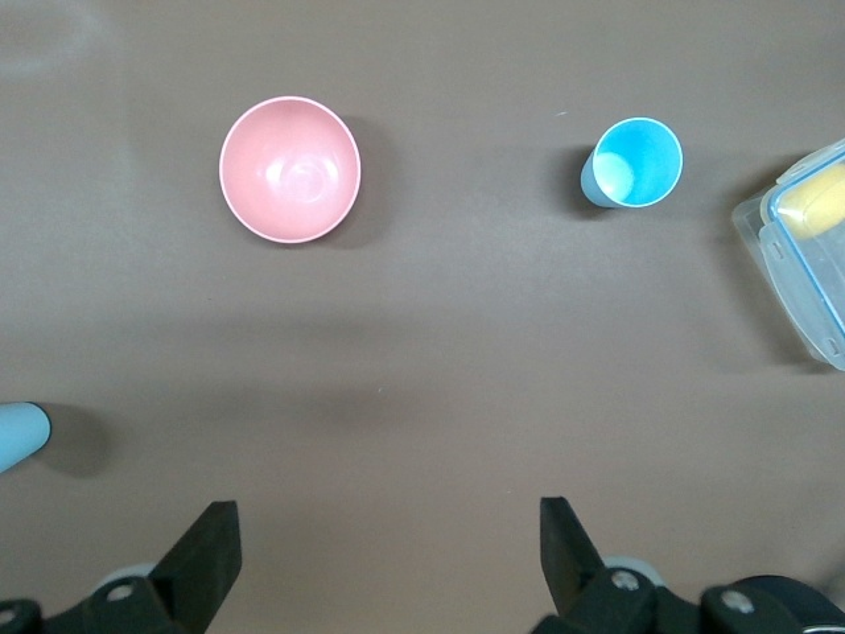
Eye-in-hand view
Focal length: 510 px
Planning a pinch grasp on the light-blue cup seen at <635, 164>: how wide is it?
The span of the light-blue cup seen at <635, 164> from edge to edge is 8.0 centimetres.
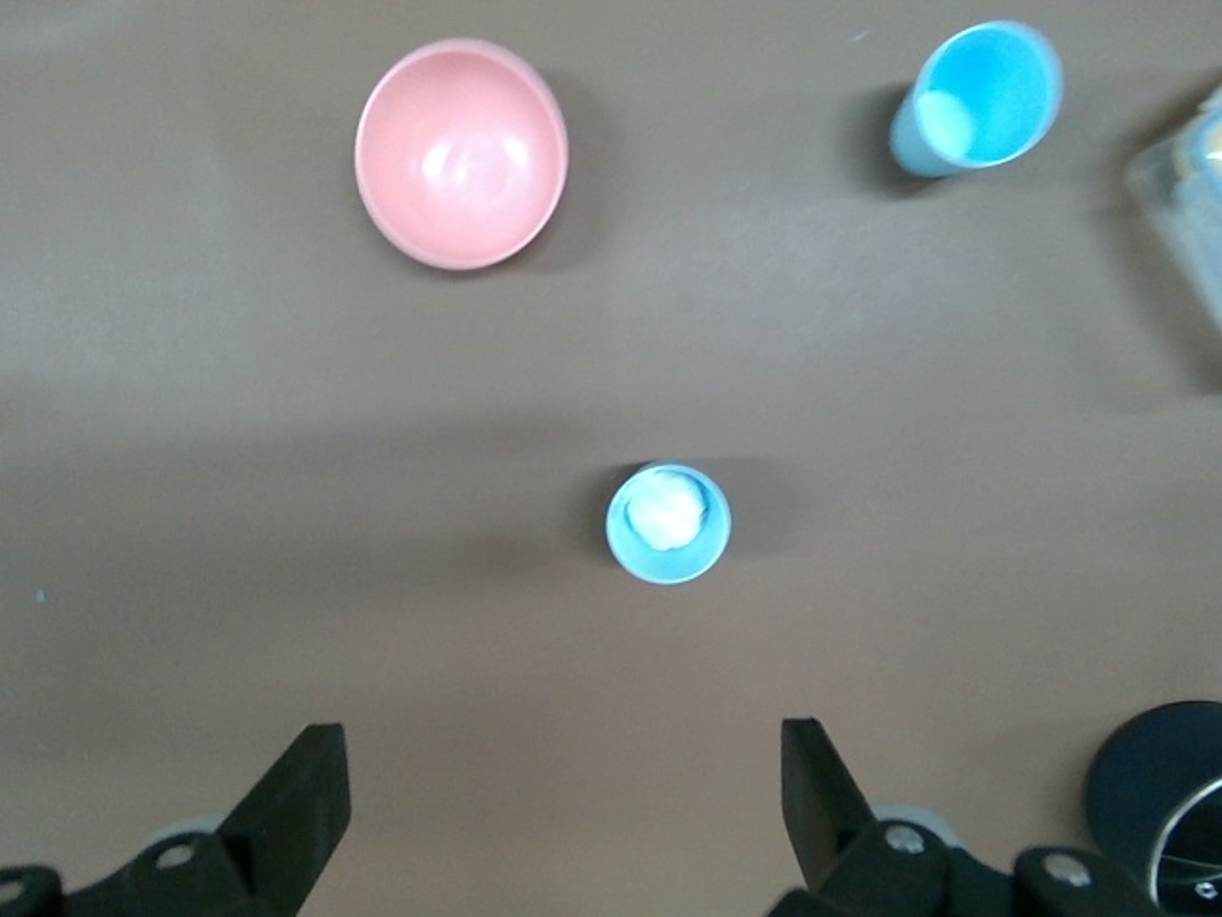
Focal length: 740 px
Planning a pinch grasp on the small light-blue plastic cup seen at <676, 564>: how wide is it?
The span of the small light-blue plastic cup seen at <676, 564> from edge to edge is 8.5 centimetres.
